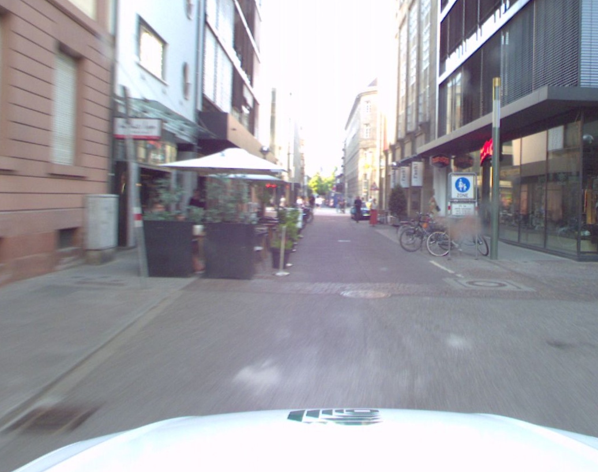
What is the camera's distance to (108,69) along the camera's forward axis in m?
12.4

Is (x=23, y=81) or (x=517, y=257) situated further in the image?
(x=517, y=257)

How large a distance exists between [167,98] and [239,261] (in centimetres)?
899

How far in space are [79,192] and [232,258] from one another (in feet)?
11.6

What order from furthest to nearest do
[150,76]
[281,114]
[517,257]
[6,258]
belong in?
[281,114] > [150,76] > [517,257] > [6,258]

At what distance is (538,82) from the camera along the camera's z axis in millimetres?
15665

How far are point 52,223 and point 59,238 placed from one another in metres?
0.58

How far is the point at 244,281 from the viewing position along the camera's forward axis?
10.0m

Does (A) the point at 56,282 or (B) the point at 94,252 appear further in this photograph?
(B) the point at 94,252

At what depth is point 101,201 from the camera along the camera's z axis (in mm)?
11511

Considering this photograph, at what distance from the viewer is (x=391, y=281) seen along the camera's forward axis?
10.4 metres

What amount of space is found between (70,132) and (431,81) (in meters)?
25.4

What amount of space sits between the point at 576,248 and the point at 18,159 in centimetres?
1239

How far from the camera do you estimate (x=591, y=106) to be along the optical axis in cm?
1321

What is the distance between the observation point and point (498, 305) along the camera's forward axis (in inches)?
320

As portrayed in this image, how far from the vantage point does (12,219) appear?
879 cm

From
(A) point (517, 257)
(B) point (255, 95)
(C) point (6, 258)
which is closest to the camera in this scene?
(C) point (6, 258)

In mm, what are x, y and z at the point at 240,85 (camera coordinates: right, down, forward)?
(-3195, -8487, 31312)

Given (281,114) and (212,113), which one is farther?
(281,114)

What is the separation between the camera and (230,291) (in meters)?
8.77

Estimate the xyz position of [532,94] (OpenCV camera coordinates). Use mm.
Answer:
(6853, -4108, 15758)

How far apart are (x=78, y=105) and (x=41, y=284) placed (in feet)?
13.4

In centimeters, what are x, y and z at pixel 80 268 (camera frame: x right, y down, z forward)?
(-415, 59, 1103)
